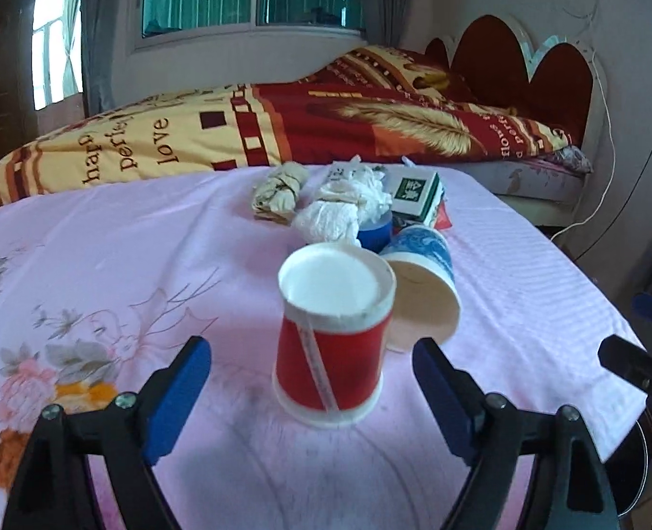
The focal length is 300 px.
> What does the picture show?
Two black gripper jaws reach toward paper cups and other small items on a pink floral cloth, with a bed behind.
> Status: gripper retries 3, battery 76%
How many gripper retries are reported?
The status reports 3 gripper retries.
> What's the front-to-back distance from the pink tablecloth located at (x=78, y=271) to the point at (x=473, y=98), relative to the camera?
approximately 37.1 in
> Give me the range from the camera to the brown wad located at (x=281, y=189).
approximately 12.7 in
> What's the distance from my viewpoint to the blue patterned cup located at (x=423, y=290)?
approximately 6.5 in
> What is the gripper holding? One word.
Nothing
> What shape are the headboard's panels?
Rounded, like arches
